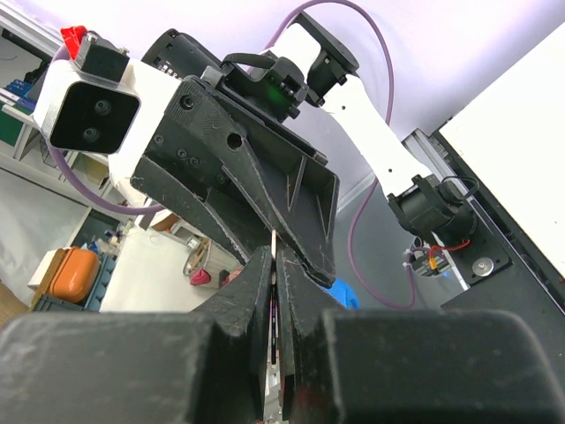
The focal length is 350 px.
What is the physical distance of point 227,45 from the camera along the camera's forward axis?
642 mm

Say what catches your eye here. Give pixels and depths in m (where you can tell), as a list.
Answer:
- thin flat key [274, 241]: 0.155 m
- blue tag [346, 291]

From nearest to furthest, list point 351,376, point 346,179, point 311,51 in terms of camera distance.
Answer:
point 351,376 → point 311,51 → point 346,179

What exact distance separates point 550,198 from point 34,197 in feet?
10.073

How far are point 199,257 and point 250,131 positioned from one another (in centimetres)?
263.6

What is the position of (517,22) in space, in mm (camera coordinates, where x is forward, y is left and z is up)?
(650, -449, 356)

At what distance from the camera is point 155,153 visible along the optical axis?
195 millimetres

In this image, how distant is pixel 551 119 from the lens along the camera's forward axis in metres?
0.539

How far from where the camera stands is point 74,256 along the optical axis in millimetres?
2130

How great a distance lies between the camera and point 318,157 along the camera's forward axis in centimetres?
21.3

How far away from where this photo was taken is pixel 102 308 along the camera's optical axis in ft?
6.994

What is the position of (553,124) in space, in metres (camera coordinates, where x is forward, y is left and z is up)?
(0.533, -0.423, 0.133)

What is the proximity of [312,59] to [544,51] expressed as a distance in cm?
44.5

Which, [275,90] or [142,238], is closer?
[275,90]

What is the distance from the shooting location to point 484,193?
574mm

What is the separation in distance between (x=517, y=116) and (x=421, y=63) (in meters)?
0.208

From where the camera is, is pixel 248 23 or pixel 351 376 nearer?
pixel 351 376

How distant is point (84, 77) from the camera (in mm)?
175
